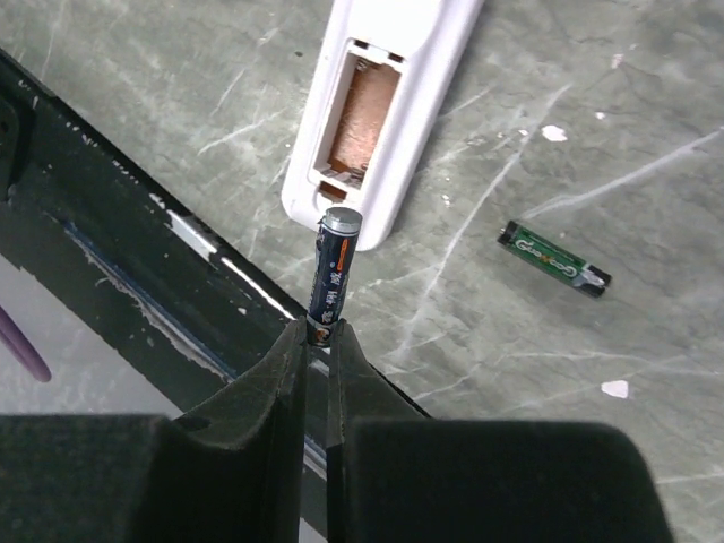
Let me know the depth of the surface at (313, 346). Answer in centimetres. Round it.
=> About 12 cm.
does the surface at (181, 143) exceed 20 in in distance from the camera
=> No.
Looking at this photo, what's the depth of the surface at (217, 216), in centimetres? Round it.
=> Close to 25 cm.
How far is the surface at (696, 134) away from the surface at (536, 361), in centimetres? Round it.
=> Around 10 cm, point to point.
